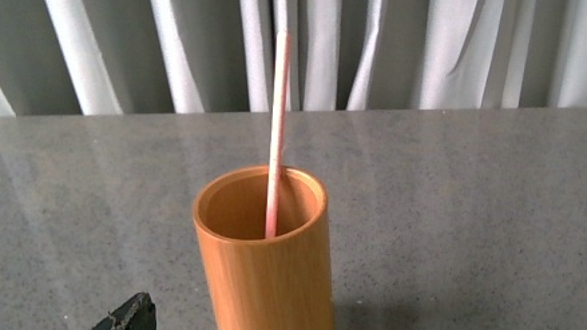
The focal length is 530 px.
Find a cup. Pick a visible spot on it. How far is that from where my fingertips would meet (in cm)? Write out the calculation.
Where the fingertips would meet: pixel (373, 309), depth ≈ 10.0 cm
Cup: pixel (270, 285), depth ≈ 30.3 cm
Forward = object depth - fingertip depth = 30.3 - 10.0 = 20.3 cm
Right of the fingertips ≈ -4.2 cm
Down from the fingertips ≈ 3.2 cm
Distance = sqrt(forward^2 + right^2 + down^2) = sqrt(20.3^2 + (-4.2)^2 + 3.2^2) = 21.0 cm
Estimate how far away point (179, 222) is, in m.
0.517
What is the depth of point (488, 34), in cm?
63.7
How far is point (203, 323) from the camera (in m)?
0.409
